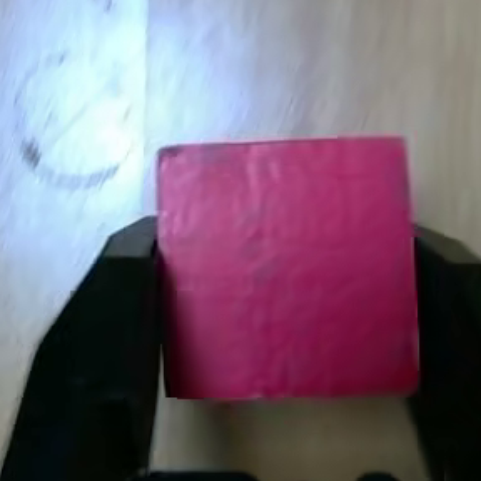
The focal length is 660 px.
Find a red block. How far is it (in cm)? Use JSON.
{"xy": [286, 266], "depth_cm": 10.5}
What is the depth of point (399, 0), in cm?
14.8
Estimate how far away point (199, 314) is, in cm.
10.5
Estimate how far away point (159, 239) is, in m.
0.107
